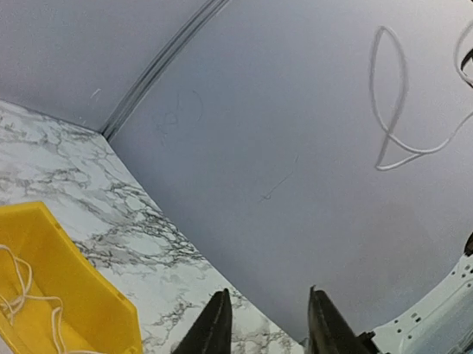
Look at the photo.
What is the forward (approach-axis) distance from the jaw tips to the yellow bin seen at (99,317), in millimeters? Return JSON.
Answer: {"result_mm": 61}
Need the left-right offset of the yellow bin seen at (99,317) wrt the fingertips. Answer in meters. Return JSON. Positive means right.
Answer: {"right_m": -0.152}
